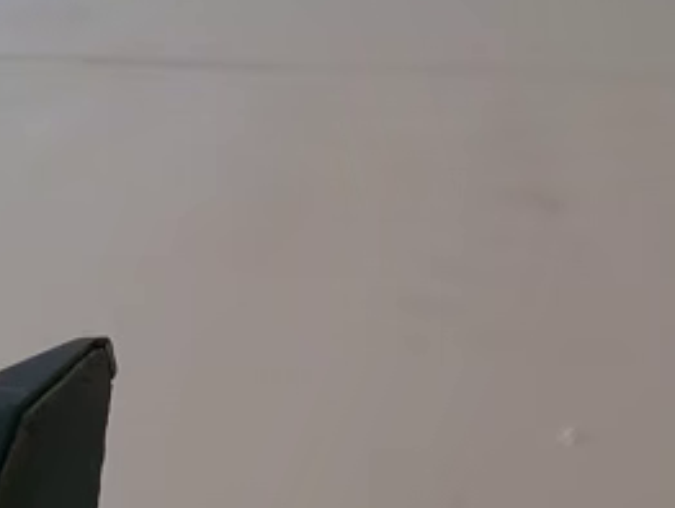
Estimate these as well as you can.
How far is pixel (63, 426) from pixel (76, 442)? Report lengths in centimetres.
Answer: Approximately 0.4 cm.
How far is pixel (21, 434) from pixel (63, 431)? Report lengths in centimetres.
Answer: Approximately 1.0 cm.
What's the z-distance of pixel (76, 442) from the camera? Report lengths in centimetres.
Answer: I'd say 10.8 cm.
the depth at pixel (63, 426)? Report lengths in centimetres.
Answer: Looks like 10.5 cm.
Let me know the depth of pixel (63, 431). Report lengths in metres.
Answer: 0.105 m or so.
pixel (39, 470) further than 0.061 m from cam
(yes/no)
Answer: yes
